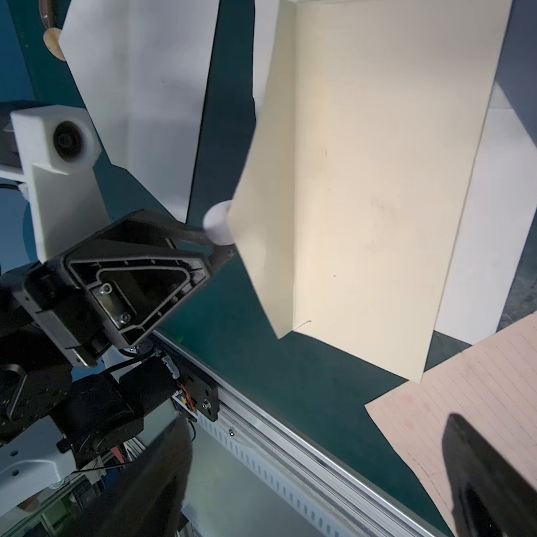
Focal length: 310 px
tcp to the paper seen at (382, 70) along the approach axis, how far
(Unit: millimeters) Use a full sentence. Projected onto the approach axis, the distance from the fingertips to the paper seen at (382, 70) comes to 140 mm.
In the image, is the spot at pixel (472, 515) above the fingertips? No.
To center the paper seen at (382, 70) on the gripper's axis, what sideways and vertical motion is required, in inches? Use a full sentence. Aligning the claw with the paper seen at (382, 70) in the gripper's own frame takes 1.5 in right and 3.9 in up.
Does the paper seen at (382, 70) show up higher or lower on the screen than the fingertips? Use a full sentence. The paper seen at (382, 70) is higher in the camera image.
